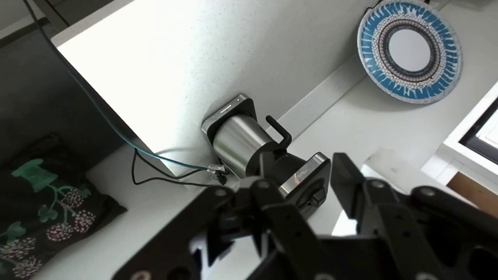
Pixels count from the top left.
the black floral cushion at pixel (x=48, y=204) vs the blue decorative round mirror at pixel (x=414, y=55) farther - the blue decorative round mirror
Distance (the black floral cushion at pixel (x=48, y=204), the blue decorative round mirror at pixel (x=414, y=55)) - 53 inches
